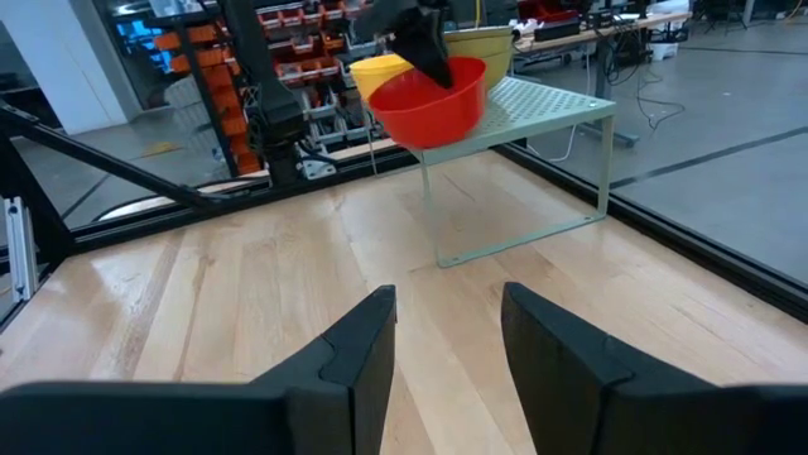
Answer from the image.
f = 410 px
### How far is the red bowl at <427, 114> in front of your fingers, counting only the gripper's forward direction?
Approx. 293mm

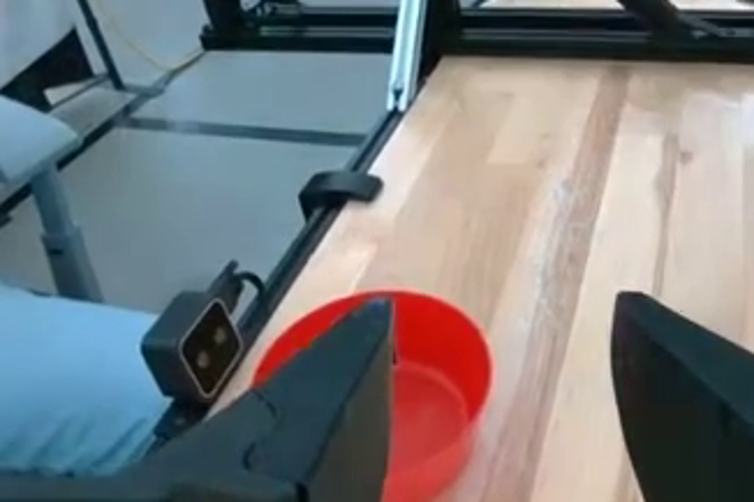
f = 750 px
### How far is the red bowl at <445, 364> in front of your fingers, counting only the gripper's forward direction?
Approx. 250mm

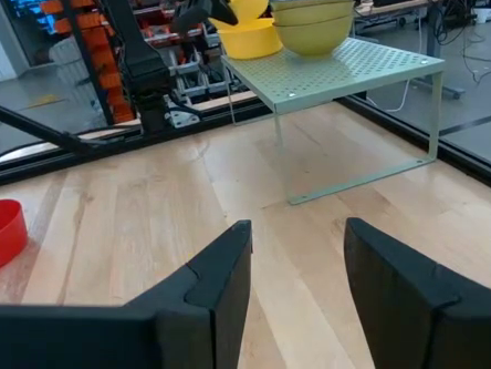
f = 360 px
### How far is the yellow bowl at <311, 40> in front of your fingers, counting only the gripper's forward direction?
Approx. 430mm

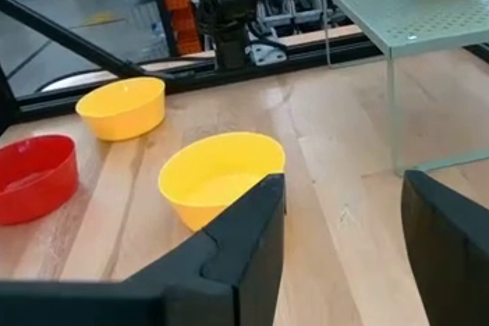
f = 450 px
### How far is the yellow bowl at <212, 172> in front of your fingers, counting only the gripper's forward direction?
Approx. 323mm

